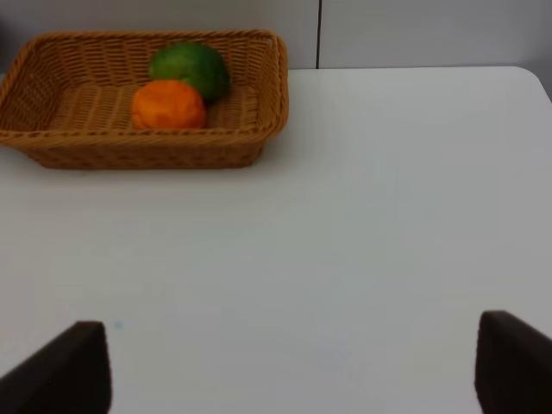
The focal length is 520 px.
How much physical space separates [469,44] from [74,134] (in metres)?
0.488

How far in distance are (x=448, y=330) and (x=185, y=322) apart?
0.214 metres

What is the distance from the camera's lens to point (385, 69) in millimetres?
694

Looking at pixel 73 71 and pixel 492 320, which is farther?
pixel 73 71

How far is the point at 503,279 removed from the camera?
18.33 inches

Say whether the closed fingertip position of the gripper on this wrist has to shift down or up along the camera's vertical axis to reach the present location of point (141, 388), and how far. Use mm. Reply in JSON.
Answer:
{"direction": "down", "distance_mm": 104}

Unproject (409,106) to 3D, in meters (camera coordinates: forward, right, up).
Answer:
(0.640, 0.159, 0.125)

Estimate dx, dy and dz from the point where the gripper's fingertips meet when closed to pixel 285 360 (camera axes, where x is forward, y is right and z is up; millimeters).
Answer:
(291, 3, -89)

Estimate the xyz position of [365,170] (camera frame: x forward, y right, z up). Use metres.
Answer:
(0.562, 0.094, 0.042)

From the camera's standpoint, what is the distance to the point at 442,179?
55.3cm

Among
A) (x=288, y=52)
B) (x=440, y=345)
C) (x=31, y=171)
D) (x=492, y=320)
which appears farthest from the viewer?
(x=288, y=52)

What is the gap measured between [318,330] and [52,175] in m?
0.324

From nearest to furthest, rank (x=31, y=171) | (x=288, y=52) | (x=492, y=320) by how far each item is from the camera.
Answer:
(x=492, y=320) < (x=31, y=171) < (x=288, y=52)

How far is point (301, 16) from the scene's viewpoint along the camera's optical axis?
63.7 cm

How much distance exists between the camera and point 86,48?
0.632 meters

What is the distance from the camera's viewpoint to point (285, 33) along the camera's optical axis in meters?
0.655

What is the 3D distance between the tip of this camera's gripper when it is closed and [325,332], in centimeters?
31.9

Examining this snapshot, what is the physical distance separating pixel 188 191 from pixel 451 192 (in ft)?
0.883

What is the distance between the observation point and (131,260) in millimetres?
478

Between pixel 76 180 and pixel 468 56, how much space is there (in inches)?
19.87

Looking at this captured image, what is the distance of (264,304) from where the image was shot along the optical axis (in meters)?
0.446

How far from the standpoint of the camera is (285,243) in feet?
1.614

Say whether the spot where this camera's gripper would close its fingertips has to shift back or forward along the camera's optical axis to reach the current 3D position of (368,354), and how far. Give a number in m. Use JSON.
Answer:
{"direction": "forward", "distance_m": 0.295}

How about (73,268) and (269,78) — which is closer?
(73,268)

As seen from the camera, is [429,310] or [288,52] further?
[288,52]

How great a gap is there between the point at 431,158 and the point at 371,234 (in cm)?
13.5

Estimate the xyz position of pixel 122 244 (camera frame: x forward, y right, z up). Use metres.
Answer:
(0.490, -0.144, -0.033)
